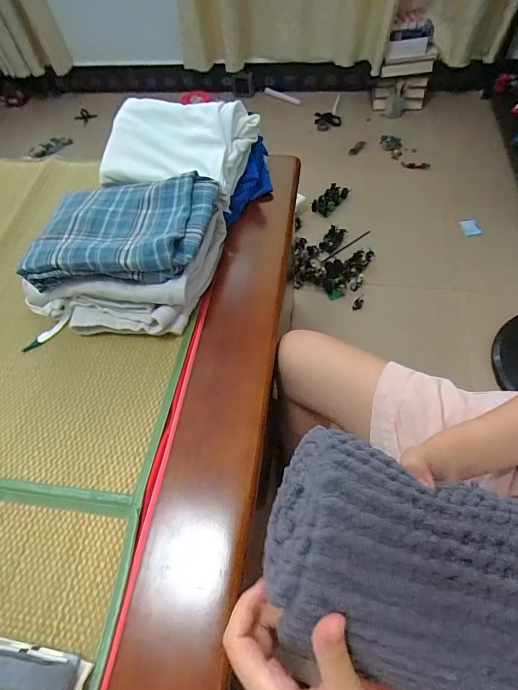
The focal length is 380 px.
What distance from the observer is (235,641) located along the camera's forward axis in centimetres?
23.0

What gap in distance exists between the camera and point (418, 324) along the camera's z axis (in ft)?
3.897

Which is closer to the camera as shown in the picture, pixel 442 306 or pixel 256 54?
pixel 442 306

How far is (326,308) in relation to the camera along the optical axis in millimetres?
1182

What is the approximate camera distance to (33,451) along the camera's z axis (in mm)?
542

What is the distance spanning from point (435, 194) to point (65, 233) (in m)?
1.473

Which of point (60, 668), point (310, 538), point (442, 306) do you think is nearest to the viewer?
point (310, 538)

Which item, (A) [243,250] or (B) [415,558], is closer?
(B) [415,558]

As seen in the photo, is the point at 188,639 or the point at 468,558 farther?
the point at 188,639

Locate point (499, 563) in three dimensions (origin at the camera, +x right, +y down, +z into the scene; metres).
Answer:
(0.140, 0.127, 0.219)

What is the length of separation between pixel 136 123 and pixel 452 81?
1.496 meters

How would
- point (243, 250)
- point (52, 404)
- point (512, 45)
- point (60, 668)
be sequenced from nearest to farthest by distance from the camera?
point (60, 668) → point (52, 404) → point (243, 250) → point (512, 45)

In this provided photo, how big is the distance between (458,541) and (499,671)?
0.067m

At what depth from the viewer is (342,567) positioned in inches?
8.01

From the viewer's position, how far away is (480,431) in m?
0.352

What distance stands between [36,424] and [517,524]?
23.50 inches

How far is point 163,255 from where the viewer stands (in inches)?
20.92

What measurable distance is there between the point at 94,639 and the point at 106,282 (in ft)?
1.490

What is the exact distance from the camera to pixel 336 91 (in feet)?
5.359

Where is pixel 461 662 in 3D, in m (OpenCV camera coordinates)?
(0.113, 0.177, 0.209)

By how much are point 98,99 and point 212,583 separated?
1.923 metres

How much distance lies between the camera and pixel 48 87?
1.720 m

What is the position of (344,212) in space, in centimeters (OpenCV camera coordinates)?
(32.5, -50.3, 142.9)
